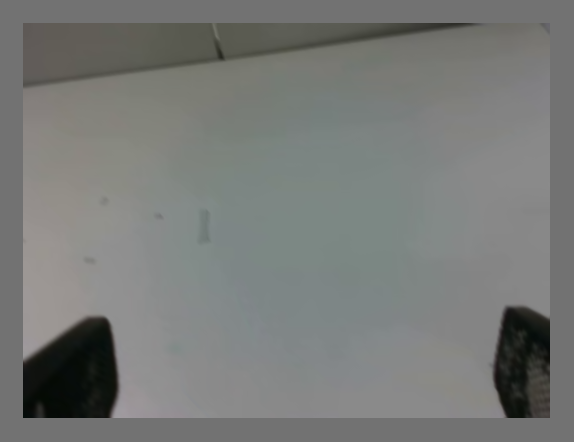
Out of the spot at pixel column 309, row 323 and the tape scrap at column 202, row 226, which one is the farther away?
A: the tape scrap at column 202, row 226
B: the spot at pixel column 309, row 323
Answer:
A: the tape scrap at column 202, row 226
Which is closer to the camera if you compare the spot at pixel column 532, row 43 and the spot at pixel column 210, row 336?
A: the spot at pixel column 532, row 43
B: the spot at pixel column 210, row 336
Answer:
B: the spot at pixel column 210, row 336
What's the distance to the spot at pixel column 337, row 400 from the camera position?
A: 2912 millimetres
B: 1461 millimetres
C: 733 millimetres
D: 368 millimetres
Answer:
D: 368 millimetres
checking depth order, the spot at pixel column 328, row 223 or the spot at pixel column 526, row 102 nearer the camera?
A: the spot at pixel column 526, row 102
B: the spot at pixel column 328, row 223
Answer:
B: the spot at pixel column 328, row 223
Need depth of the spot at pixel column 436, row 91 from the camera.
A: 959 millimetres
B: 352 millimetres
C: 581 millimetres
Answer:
C: 581 millimetres
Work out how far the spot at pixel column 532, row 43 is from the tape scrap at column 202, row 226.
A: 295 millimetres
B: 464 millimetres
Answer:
B: 464 millimetres
